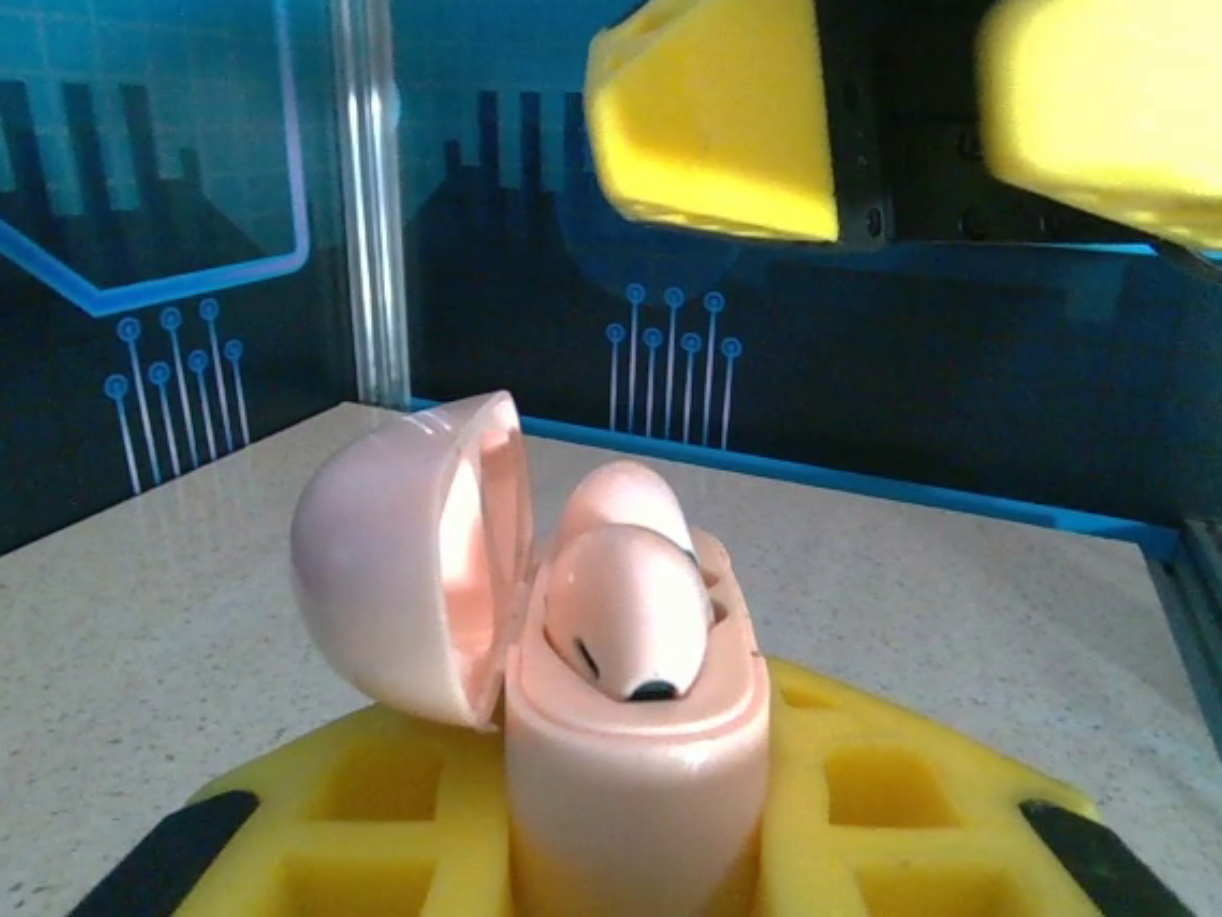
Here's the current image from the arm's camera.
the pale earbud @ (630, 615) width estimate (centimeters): 1.3
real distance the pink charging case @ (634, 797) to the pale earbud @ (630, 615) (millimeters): 12
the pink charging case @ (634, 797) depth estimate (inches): 2.2
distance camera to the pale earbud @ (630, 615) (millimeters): 60
